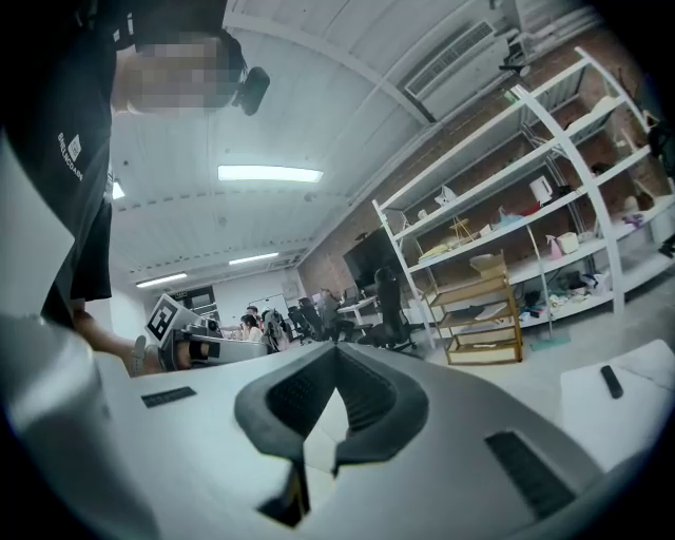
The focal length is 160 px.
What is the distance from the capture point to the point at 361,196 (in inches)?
107.35

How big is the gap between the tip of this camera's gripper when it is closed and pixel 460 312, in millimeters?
1625

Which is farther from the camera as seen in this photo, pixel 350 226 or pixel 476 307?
pixel 350 226

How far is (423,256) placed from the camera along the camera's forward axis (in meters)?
1.668

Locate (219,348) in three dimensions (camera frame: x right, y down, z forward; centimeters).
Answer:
(-14.7, 10.1, 16.0)

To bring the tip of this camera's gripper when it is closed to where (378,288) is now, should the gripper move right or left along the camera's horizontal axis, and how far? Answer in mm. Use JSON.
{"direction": "right", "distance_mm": 408}

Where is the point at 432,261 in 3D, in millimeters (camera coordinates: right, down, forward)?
(967, -67, 1480)

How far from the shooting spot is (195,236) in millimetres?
2358

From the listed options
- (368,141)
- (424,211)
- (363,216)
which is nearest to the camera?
(424,211)

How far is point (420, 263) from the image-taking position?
162.7 cm

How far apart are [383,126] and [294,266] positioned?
4.940m

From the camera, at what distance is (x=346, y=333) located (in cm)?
303.2

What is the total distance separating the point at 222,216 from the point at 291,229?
1.713 meters

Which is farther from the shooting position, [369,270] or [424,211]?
[369,270]

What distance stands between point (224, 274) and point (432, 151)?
19.160 ft

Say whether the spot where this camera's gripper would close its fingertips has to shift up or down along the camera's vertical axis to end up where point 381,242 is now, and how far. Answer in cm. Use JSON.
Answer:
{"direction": "up", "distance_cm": 41.9}

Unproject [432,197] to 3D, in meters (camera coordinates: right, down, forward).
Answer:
(1.265, -0.929, 1.839)

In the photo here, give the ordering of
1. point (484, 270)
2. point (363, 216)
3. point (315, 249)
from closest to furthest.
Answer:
point (484, 270) → point (363, 216) → point (315, 249)

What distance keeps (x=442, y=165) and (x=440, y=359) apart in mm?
1926

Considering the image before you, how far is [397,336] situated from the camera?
57.93 inches

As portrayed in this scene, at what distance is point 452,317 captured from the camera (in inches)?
47.99

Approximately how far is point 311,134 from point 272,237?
2.743 m

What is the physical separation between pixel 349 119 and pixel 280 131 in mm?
766

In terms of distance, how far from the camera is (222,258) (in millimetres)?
3417

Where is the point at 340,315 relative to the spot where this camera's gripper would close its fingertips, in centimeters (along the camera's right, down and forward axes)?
(5.6, 88.5, 291.8)

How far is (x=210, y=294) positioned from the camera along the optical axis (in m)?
4.358
